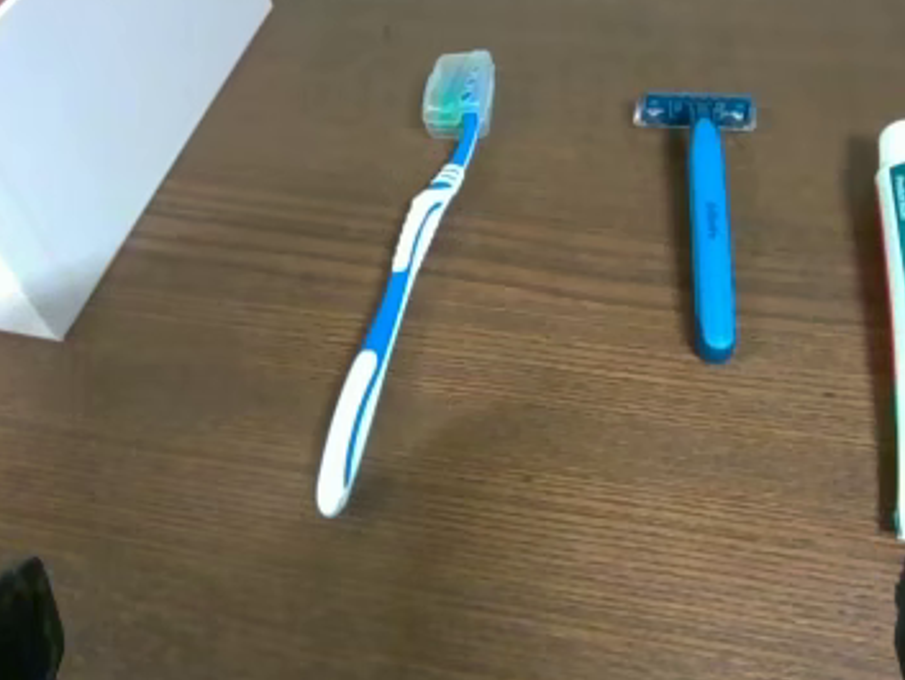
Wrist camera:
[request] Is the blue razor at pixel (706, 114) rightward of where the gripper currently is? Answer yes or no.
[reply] yes
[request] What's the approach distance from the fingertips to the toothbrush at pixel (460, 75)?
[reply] 25.9 cm along the approach axis.
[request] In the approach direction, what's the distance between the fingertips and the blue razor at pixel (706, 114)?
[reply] Something like 23.6 cm.
